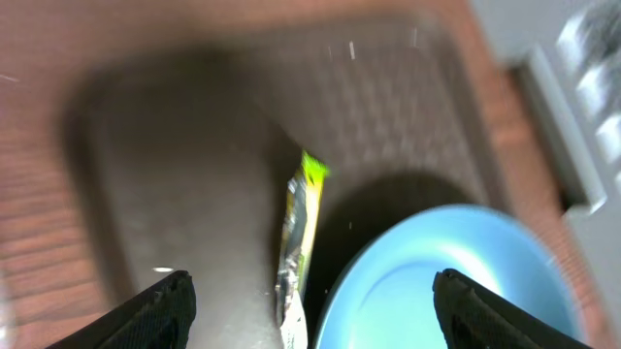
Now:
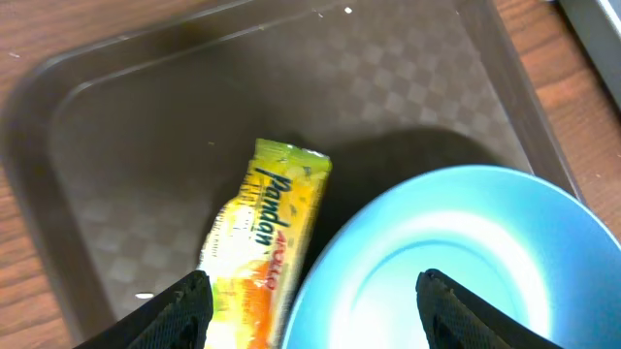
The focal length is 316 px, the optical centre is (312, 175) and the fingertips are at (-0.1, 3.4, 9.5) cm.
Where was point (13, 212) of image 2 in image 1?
[55, 187]
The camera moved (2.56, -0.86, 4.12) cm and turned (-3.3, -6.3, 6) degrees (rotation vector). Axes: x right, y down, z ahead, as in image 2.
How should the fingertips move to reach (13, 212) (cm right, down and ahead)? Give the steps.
In image 1: (55, 187)
Lens distortion: small
Corrected for the turn = (55, 187) rotated by (3.3, 6.3, -6) degrees = (110, 192)
Shift in x = 110 - 13 = 97 px
Pixels from centre = 110 - 312 = -202 px
Depth = (focal length × move right - pixels from centre × move ahead) / shift = (316 × 2.56 - (-202) × 4.12) / 97 = (808.96 - (-832.24)) / 97 = 1641.2 / 97 = 16.9 cm
Right of the camera ≈ -16.2 cm
Down from the camera ≈ 2.0 cm
From the fingertips = (right, down, depth) - fingertips = (-16.2, 2.0, 16.9) - (-0.1, 3.4, 9.5) = (-16.1, -1.4, 7.4) cm
Is that point where the fingertips would close? no
